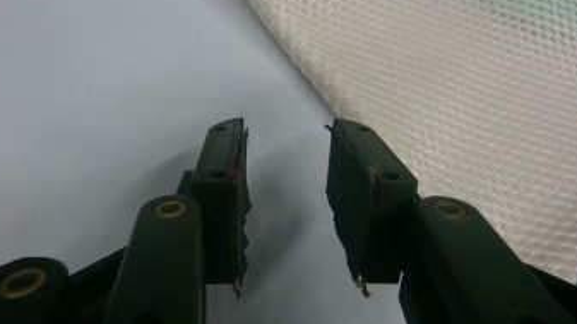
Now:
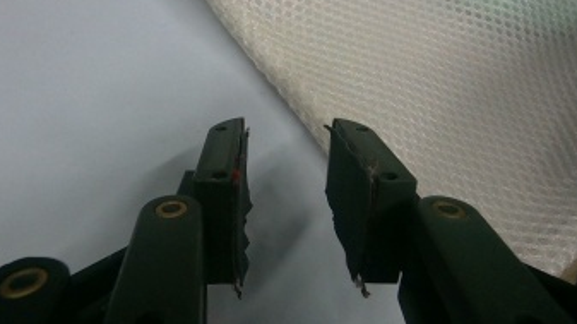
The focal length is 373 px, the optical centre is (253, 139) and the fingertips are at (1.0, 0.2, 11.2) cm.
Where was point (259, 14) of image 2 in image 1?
[296, 9]
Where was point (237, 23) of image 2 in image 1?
[274, 17]
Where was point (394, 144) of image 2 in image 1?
[426, 140]
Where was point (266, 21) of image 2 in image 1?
[302, 16]
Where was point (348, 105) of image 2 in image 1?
[382, 100]
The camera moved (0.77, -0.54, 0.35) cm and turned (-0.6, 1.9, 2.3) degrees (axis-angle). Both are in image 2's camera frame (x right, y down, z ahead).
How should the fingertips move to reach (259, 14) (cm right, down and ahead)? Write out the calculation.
Match in image 1: (296, 9)
Lens distortion: small
With the camera's turn undone = (296, 9) rotated by (0.6, -1.9, -2.3) degrees = (278, 4)
Disparity in x = 278 - 259 = 19 px
Pixels from centre = 278 - 253 = 25 px
Depth = (focal length * move right - pixels from centre * move ahead) / disparity = (373 * 0.77 - 25 * 0.35) / 19 = (287.21 - 8.75) / 19 = 278.46 / 19 = 14.7 cm
Right of the camera = (x - centre x) * depth / focal length = (259 - 253) * 14.7 / 373 = 0.2 cm
Down from the camera = (y - centre y) * depth / focal length = (14 - 139) * 14.7 / 373 = -4.9 cm
Offset = (right, down, depth) - fingertips = (0.2, -4.9, 14.7) - (1.0, 0.2, 11.2) = (-0.8, -5.1, 3.5) cm
If I closed now, would that point be between the fingertips? no
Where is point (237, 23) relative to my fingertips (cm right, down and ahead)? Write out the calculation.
Match in image 1: (274, 17)
Lens distortion: small
With the camera's turn undone = (274, 17) rotated by (0.6, -1.9, -2.3) degrees = (257, 12)
Disparity in x = 257 - 237 = 20 px
Pixels from centre = 257 - 253 = 4 px
Depth = (focal length * move right - pixels from centre * move ahead) / disparity = (373 * 0.77 - 4 * 0.35) / 20 = (287.21 - 1.4) / 20 = 285.81 / 20 = 14.3 cm
Right of the camera = (x - centre x) * depth / focal length = (237 - 253) * 14.3 / 373 = -0.6 cm
Down from the camera = (y - centre y) * depth / focal length = (23 - 139) * 14.3 / 373 = -4.4 cm
Offset = (right, down, depth) - fingertips = (-0.6, -4.4, 14.3) - (1.0, 0.2, 11.2) = (-1.6, -4.6, 3.1) cm
If I closed now, would that point be between the fingertips? no
